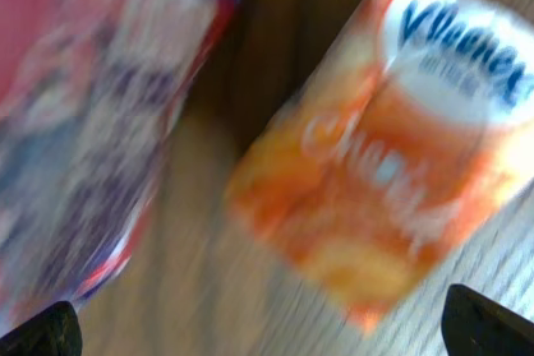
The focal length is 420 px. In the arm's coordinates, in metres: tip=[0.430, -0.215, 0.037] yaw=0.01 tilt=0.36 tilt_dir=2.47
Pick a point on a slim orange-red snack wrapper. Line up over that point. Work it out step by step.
Slim orange-red snack wrapper: pixel (449, 100)
Where the gripper would land: (286, 264)
Offset right in the image ≈ 0.040 m
Offset up in the image ≈ 0.053 m
Image right, in the arm's axes = (cos(yaw), sin(yaw)) = (cos(0.01), sin(0.01)) = (1.000, 0.010)
Image up, in the arm's axes = (-sin(yaw), cos(yaw)) = (-0.010, 1.000)
Move = offset right * image right + offset up * image up = 0.040 * (1.000, 0.010) + 0.053 * (-0.010, 1.000) = (0.039, 0.053) m
Goal = tip + move = (0.430, -0.215) + (0.039, 0.053) = (0.469, -0.162) m
Distance to move = sqrt(0.039^2 + 0.053^2) = 0.066 m
Lined up before the move (within 0.02 m)? 0.066 >= 0.02, so no
